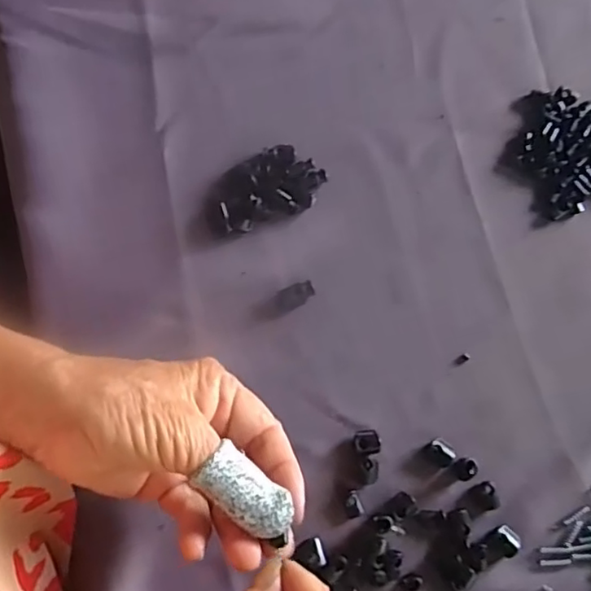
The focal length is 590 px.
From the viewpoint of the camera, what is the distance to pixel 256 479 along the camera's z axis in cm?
25.3

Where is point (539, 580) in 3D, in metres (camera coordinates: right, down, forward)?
(0.130, 0.152, 0.313)

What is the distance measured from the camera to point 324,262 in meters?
0.347

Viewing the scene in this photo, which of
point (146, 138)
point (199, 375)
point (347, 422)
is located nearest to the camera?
point (199, 375)

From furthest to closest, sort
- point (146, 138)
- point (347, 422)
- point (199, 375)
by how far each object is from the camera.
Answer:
point (146, 138) → point (347, 422) → point (199, 375)

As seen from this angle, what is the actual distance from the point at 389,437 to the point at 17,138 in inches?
11.16

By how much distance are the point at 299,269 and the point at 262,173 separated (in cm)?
6.4

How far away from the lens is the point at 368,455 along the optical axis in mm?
323

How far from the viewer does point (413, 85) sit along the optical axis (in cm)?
38.7

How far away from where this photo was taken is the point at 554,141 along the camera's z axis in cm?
37.1

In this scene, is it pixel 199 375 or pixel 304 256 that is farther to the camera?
pixel 304 256

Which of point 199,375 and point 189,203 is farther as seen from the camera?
point 189,203

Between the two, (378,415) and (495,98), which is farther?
(495,98)

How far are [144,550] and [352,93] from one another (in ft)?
0.988

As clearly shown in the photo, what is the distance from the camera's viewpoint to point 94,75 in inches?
14.62

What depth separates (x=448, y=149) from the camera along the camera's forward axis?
0.375m

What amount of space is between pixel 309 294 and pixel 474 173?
0.132 m

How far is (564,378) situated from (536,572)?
10.7 centimetres

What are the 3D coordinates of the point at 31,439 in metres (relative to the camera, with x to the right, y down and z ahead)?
(-0.112, 0.061, 0.248)

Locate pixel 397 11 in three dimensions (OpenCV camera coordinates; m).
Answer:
(0.070, -0.194, 0.401)

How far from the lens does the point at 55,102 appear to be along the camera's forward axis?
0.365 meters

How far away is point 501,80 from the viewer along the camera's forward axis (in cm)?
38.6

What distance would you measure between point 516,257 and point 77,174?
0.271 meters
